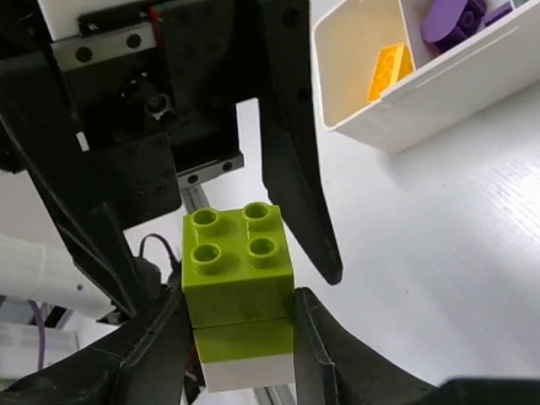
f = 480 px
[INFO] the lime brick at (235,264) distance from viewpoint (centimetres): 13.8
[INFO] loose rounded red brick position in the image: No loose rounded red brick visible.
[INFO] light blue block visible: False.
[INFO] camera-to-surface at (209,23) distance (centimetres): 19.7
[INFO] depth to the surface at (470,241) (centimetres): 41.3
